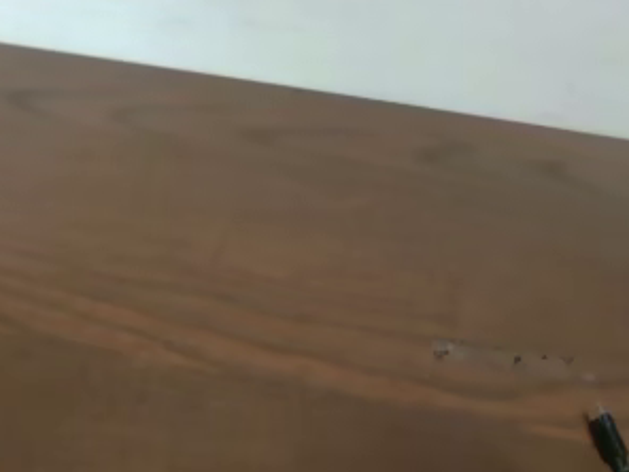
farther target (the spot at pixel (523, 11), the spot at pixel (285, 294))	The spot at pixel (523, 11).
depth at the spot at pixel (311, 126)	55 cm.
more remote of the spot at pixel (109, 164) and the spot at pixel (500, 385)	The spot at pixel (109, 164).
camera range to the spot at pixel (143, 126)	53 cm.
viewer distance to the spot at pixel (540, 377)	34 cm.
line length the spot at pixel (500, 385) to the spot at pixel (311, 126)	29 cm.
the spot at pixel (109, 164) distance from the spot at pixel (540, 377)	31 cm.
